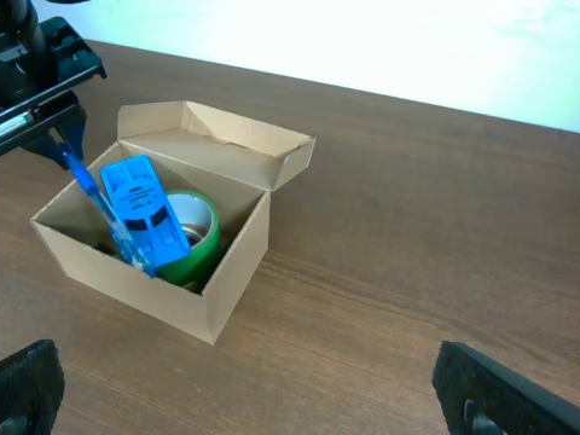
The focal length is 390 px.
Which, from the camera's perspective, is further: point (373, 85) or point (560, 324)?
point (373, 85)

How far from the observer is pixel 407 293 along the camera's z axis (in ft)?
1.478

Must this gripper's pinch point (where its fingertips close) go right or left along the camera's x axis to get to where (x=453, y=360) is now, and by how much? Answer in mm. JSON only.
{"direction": "right", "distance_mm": 46}

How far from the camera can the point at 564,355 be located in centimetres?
41.8

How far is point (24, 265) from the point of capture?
17.03 inches

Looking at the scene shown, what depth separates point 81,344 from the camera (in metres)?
0.379

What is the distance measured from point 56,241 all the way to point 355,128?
466mm

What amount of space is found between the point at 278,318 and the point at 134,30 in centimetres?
66.8

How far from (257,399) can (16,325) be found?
266 millimetres

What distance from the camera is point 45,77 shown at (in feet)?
0.784

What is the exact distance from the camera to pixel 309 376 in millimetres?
381

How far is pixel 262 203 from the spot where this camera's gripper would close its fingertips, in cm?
30.2

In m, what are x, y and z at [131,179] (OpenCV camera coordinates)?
(-0.168, -0.040, 0.400)

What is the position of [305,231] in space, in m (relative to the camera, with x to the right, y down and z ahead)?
(0.018, 0.017, 0.498)

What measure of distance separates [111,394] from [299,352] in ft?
0.602

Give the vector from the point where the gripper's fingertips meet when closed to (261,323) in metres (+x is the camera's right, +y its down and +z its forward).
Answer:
(-0.021, 0.077, 0.318)

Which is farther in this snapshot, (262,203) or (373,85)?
(373,85)

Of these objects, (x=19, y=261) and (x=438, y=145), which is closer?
(x=19, y=261)

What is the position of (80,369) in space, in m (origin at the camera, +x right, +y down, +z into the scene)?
(-0.205, 0.149, 0.364)

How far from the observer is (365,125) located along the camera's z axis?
65.0 cm

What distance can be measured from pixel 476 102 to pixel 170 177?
52.7 centimetres

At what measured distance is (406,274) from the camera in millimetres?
466

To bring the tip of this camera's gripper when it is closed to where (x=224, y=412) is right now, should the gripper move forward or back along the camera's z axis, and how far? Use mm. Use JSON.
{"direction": "forward", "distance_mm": 258}

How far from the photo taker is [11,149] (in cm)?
24.8

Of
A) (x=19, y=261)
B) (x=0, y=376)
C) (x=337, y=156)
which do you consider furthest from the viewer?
(x=337, y=156)

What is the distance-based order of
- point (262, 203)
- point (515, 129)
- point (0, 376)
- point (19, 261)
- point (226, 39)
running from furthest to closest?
point (226, 39), point (515, 129), point (19, 261), point (262, 203), point (0, 376)

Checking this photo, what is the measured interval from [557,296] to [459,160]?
0.757ft
